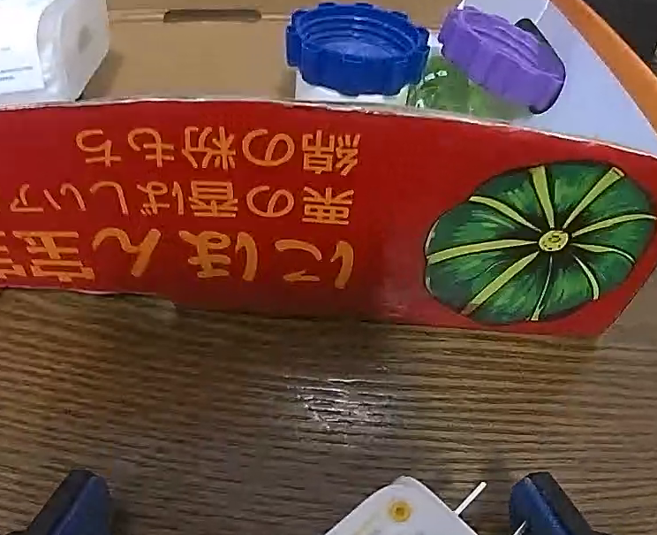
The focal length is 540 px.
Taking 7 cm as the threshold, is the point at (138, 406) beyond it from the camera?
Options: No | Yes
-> Yes
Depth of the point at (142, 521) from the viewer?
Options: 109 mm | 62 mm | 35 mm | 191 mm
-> 109 mm
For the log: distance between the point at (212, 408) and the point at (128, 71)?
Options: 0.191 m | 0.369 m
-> 0.191 m
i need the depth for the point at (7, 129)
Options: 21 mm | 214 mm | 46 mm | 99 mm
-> 99 mm
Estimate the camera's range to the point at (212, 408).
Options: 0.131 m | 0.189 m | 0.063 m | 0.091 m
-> 0.131 m
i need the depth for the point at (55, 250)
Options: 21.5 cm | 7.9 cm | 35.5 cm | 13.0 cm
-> 13.0 cm
